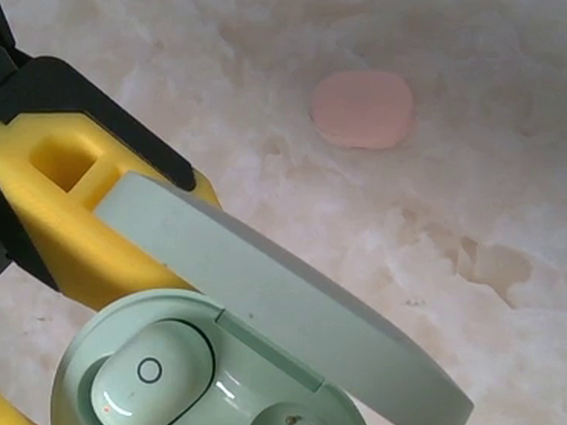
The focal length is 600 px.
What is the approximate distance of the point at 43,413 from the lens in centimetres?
37.7

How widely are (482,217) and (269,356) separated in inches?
10.04

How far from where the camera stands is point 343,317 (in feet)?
0.248

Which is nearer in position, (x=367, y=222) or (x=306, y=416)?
(x=306, y=416)

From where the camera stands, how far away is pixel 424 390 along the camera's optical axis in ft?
0.245

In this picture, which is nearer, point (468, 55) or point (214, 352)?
point (214, 352)

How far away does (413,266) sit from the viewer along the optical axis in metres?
0.332

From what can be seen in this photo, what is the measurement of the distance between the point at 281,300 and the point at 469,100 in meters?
0.301

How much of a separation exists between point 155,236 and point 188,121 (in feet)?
1.087

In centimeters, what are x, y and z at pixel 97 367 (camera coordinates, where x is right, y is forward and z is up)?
(-3.2, 10.1, -2.7)

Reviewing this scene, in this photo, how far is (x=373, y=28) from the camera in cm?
38.2

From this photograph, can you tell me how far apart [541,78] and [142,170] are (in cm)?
29.0

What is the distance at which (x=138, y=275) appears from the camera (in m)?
0.107

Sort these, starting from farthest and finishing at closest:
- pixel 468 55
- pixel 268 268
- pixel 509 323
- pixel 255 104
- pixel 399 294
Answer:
pixel 255 104 → pixel 468 55 → pixel 399 294 → pixel 509 323 → pixel 268 268

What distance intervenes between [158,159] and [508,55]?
28.9 cm

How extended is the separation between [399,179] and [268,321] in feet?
0.921

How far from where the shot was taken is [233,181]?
38.2 cm

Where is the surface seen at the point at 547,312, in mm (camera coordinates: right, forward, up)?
(135, 304, -51)

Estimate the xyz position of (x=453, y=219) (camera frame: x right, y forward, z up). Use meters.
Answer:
(0.093, 0.333, -0.004)

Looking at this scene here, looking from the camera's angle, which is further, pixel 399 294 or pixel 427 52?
pixel 427 52

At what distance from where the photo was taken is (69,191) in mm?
110

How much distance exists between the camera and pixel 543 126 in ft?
1.089

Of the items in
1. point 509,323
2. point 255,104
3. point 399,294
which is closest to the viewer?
point 509,323
